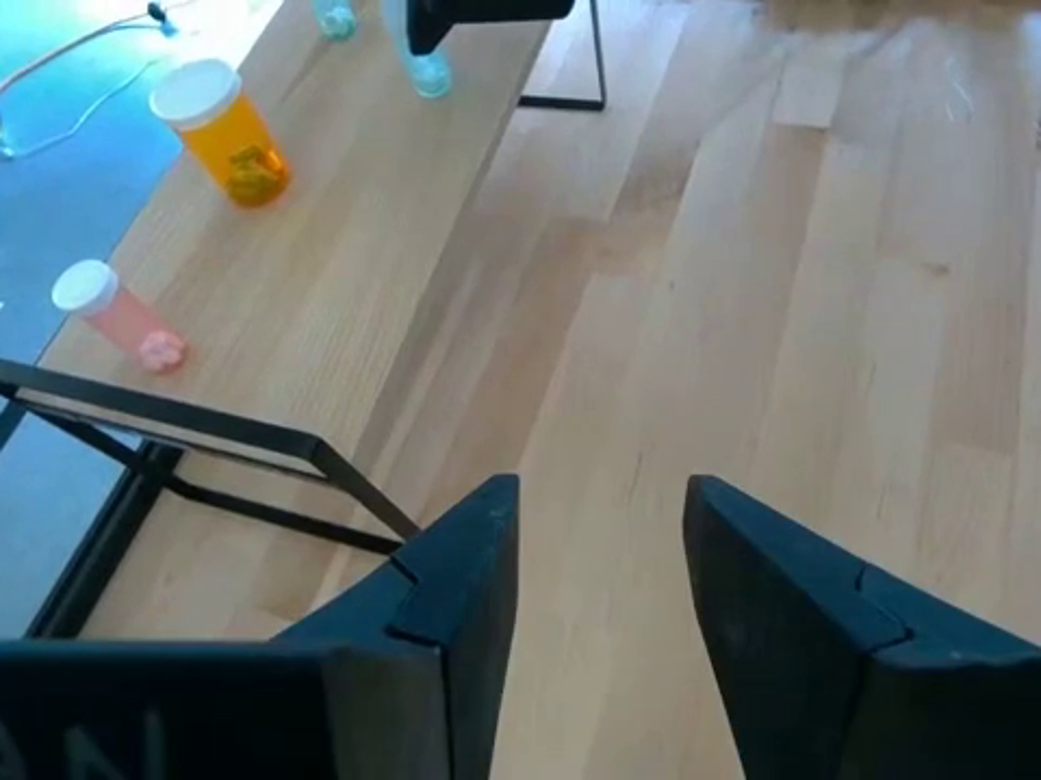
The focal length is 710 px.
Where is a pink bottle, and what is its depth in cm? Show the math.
Pixel: (92, 295)
Endpoints: (62, 272), (183, 356)
Size in pixels = √((183 − 62)² + (356 − 272)²) = 147 px
Real size ≈ 6.4 cm
Distance = focal length × real size / size in pixels = 710 × 6.4 / 147 = 30.9 cm
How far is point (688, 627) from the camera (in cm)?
38.9
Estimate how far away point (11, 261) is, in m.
1.790
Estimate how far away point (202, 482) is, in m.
0.490
